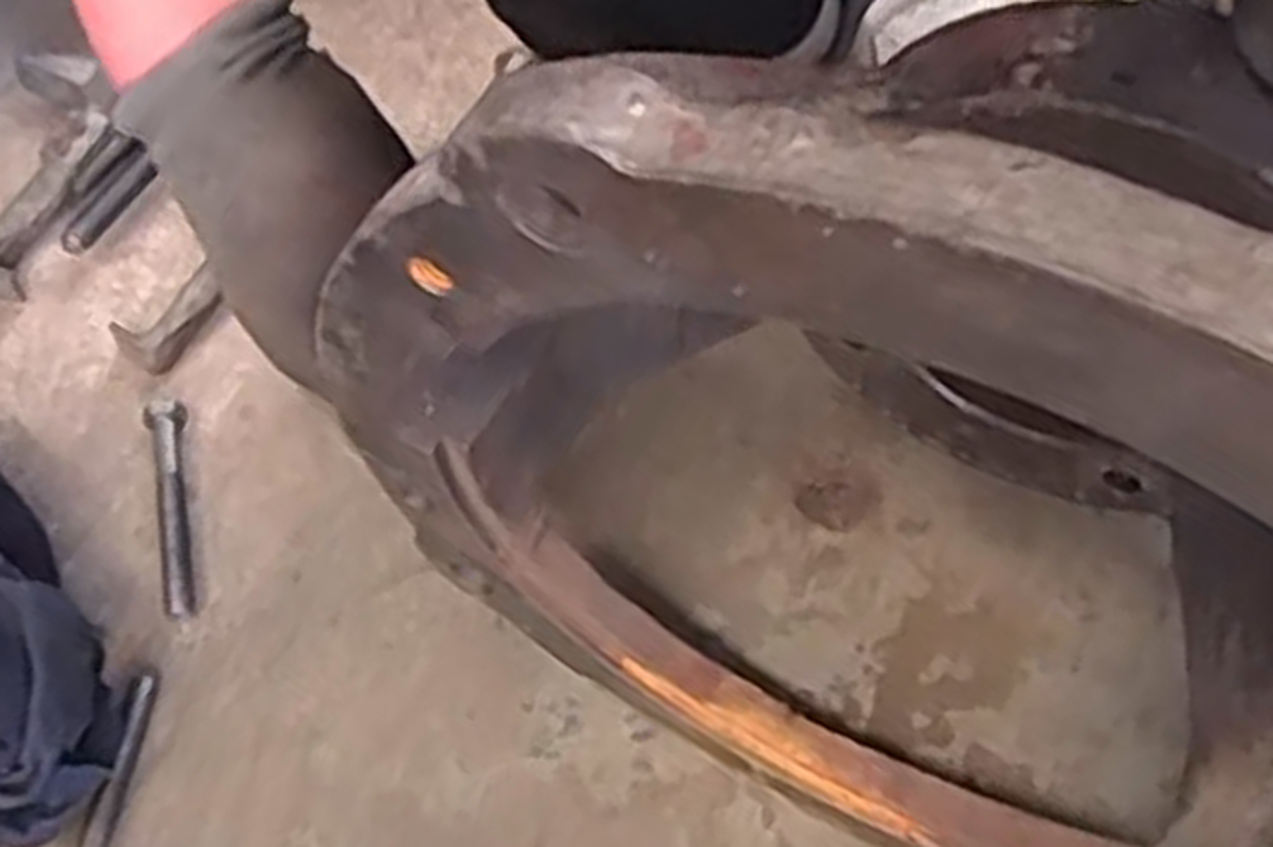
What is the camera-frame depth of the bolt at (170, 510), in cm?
55.9
